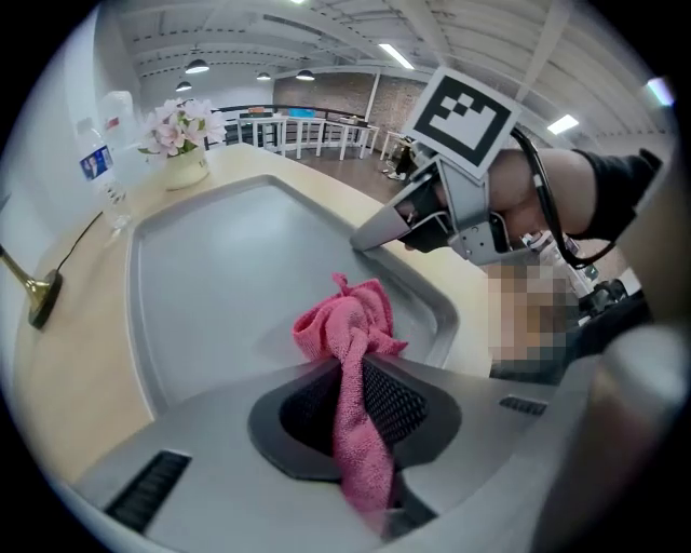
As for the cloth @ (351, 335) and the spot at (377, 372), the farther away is the cloth @ (351, 335).
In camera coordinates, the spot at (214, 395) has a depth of 82 millimetres.
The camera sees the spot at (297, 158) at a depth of 2709 millimetres.
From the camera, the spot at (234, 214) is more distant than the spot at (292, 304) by 61 millimetres.
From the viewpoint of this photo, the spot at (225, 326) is 116 millimetres away.
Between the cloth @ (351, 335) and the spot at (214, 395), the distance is 114 millimetres.
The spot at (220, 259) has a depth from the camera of 155 millimetres.
